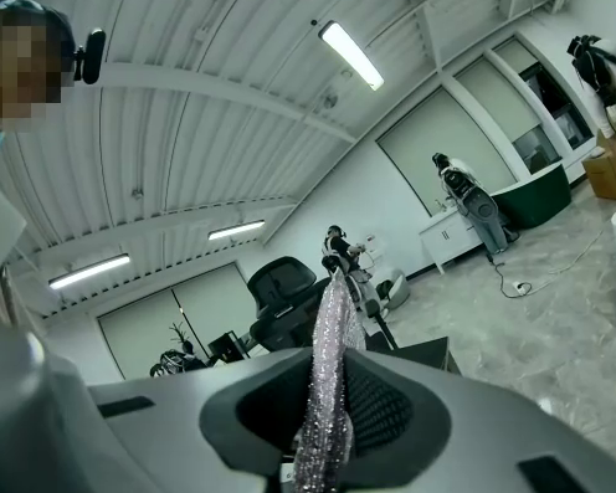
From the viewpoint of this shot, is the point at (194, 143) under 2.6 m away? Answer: yes
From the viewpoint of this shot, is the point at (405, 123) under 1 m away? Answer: no
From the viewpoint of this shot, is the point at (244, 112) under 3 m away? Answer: yes
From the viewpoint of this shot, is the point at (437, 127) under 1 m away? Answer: no
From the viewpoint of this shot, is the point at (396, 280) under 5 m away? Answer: yes
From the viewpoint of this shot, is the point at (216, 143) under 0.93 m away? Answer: no
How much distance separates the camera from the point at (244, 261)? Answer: 4.96 m
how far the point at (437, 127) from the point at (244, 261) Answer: 5.18 m
